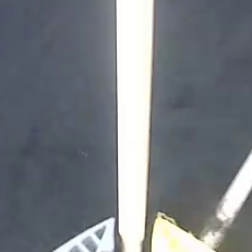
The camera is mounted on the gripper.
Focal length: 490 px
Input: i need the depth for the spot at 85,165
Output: 29.6 cm
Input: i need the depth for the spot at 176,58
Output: 31.6 cm
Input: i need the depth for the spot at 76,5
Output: 32.1 cm
